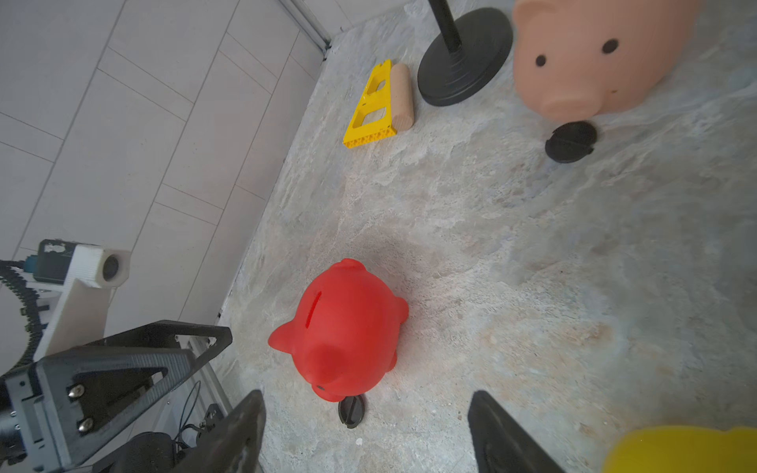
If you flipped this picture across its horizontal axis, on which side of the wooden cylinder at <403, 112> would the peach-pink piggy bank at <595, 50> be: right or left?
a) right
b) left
a
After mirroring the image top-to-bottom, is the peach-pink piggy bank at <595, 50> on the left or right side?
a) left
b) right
b
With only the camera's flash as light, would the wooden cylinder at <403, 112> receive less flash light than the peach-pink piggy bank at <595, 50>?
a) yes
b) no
a
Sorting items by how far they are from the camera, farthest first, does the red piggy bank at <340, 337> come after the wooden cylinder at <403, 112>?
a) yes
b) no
a
